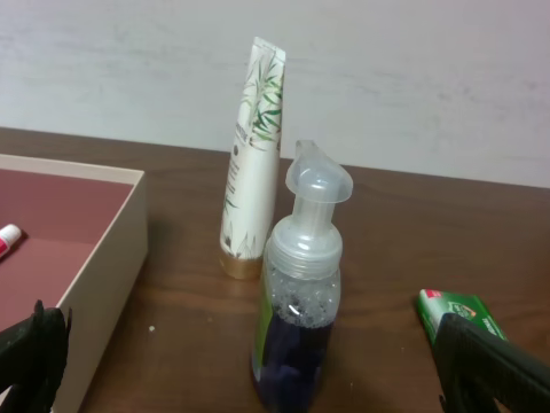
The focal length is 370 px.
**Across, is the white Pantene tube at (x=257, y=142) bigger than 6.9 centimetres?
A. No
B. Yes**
A.

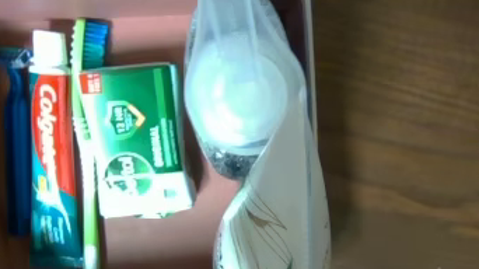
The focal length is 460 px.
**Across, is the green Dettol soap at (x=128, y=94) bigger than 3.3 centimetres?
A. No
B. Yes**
B.

